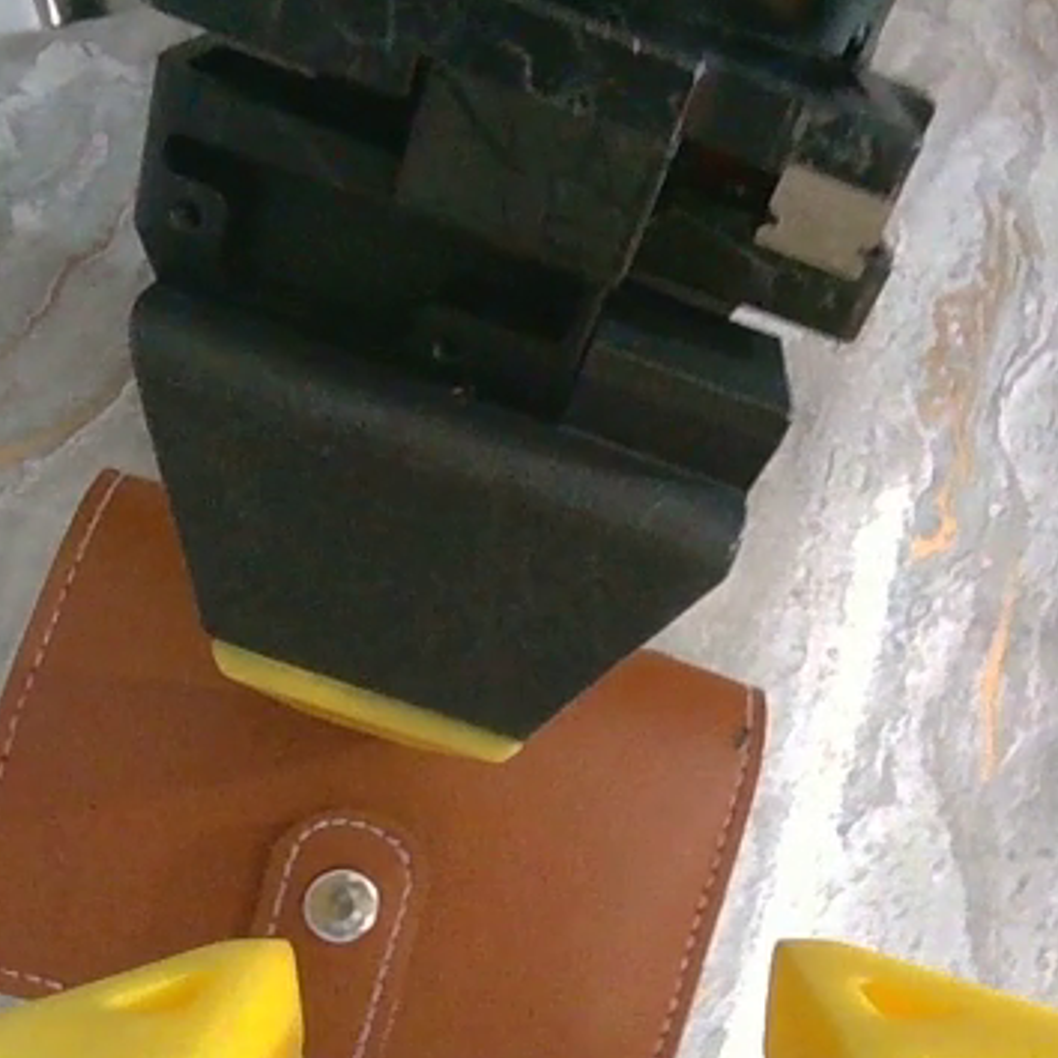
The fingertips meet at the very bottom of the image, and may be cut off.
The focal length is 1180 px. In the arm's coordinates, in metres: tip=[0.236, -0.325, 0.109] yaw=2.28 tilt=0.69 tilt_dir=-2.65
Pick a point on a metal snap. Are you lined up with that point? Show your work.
Metal snap: at (339, 907)
Spot straight below the gripper: (444, 933)
Gap right in the image ≈ -0.015 m
Gap up in the image ≈ 0.004 m
Image right, in the arm's axes = (cos(yaw), sin(yaw)) = (cos(2.28), sin(2.28)) = (-0.651, 0.759)
Image up, in the arm's axes = (-sin(yaw), cos(yaw)) = (-0.759, -0.651)
Move = gap right × image right + gap up × image up = -0.015 × (-0.651, 0.759) + 0.004 × (-0.759, -0.651) = (0.007, -0.014) m
New position = tip + move = (0.236, -0.325) + (0.007, -0.014) = (0.243, -0.339) m
Distance to move = √(0.007² + (-0.014)²) = 0.016 m
Lined up (within 0.02 m)? 0.016 < 0.02, so yes
